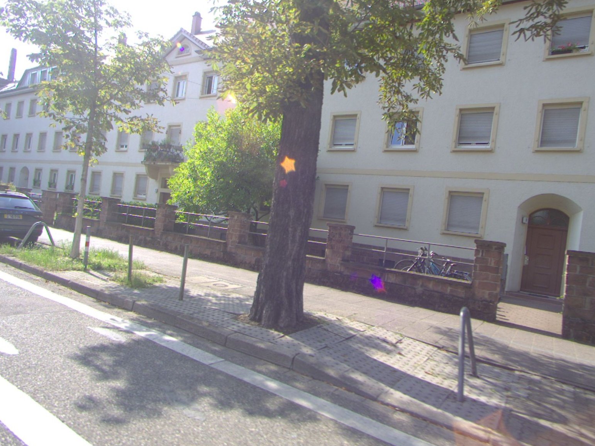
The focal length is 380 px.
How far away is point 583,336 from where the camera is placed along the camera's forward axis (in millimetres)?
6610

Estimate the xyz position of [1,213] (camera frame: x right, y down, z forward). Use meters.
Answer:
(-8.14, -0.25, 10.99)

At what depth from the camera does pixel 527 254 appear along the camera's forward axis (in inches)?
515

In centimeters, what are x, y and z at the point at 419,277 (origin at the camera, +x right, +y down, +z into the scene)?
(273, 118, 842)

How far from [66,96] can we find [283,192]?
6159 millimetres

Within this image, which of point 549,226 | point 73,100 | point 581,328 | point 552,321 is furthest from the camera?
point 549,226

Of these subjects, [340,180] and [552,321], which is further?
[340,180]

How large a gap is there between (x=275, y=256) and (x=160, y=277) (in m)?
4.46

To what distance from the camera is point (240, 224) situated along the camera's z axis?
11.8m

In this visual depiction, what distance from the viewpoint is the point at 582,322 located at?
6659 millimetres

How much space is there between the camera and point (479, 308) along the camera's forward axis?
765cm

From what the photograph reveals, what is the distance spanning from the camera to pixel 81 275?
7745 millimetres

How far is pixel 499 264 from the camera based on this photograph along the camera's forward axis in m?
7.58

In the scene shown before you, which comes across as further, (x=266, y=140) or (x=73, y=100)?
(x=266, y=140)

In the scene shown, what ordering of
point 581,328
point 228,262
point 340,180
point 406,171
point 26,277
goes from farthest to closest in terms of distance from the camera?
point 340,180 → point 406,171 → point 228,262 → point 26,277 → point 581,328

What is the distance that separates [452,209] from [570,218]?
3726mm

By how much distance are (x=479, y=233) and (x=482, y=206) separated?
91 cm

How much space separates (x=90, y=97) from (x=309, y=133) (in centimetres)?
602

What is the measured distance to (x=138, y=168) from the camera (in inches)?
999

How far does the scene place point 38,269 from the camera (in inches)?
309

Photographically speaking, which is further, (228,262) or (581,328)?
(228,262)

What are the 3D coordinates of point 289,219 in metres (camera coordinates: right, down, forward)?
(-0.10, -0.04, 5.13)

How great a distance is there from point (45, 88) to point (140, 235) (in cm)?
718
